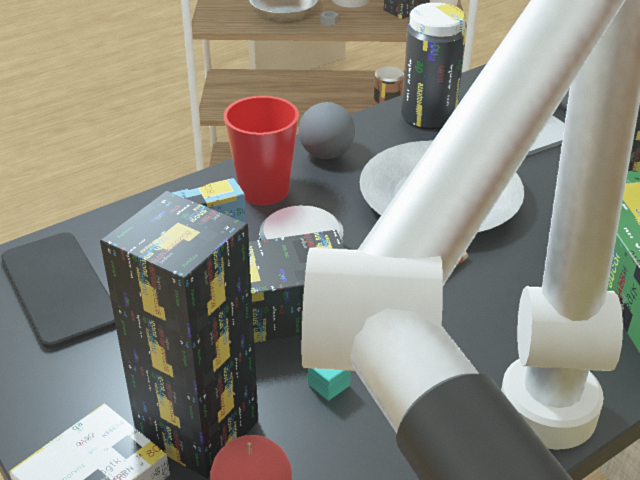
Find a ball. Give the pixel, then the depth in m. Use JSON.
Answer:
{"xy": [326, 130], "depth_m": 1.027}

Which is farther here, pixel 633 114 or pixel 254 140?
pixel 254 140

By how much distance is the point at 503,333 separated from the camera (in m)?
0.844

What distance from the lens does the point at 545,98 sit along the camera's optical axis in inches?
19.84

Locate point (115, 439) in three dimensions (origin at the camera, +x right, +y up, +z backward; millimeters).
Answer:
(-161, -157, -708)

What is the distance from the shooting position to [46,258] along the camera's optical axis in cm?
91.2

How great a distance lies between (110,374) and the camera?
0.800 meters

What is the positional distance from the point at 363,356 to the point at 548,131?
2.473ft

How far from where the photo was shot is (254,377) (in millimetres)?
722

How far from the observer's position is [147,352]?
2.158 feet

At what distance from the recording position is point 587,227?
25.36 inches

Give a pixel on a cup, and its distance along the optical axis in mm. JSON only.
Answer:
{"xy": [262, 150], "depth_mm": 945}

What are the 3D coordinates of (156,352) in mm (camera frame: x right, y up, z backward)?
(-118, -81, -651)

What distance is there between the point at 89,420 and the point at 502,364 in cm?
36.3

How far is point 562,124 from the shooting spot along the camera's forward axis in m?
1.127

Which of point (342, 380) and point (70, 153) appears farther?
point (70, 153)

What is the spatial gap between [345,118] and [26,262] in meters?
0.386

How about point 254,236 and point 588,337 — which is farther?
point 254,236

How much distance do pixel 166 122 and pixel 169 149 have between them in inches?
6.09
